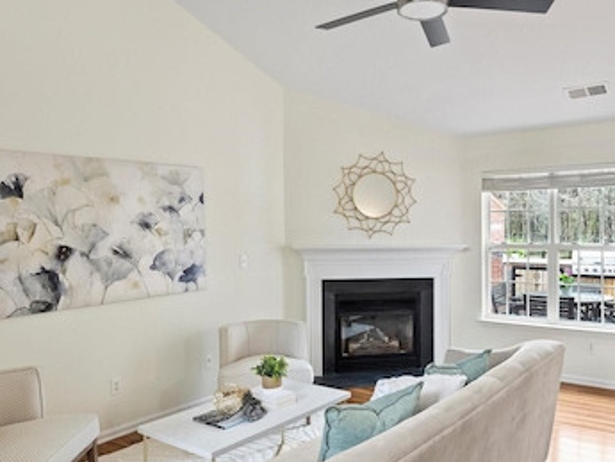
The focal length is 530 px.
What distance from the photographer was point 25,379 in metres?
3.19

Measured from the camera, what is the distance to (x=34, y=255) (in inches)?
144

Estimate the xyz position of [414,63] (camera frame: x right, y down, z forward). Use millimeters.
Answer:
(872, -1341, 4183)

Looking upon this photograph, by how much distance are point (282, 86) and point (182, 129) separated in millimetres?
1192

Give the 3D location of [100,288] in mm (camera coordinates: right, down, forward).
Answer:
(-1409, 401, 3961)

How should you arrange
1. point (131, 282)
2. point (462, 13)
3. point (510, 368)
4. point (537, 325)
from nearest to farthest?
point (510, 368), point (462, 13), point (131, 282), point (537, 325)

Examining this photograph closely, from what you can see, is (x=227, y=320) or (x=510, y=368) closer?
(x=510, y=368)

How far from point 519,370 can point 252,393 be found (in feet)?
5.43

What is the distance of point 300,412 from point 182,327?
1635 mm

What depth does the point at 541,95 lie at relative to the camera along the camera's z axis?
427 cm

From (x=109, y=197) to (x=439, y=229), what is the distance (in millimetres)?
3189

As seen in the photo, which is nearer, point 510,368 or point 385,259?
point 510,368

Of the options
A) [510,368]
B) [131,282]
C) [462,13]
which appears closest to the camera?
[510,368]

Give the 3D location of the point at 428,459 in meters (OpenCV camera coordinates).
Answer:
(0.38, 0.71, 1.61)

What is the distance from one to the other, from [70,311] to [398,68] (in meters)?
3.02

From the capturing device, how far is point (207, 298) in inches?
183

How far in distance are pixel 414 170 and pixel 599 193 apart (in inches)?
72.0

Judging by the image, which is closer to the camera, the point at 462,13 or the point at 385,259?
the point at 462,13

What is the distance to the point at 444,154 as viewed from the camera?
18.2 feet

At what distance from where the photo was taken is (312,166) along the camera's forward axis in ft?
17.2

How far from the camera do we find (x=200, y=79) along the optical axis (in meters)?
4.55

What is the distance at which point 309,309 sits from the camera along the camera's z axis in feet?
17.1

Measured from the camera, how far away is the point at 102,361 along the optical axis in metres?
3.99
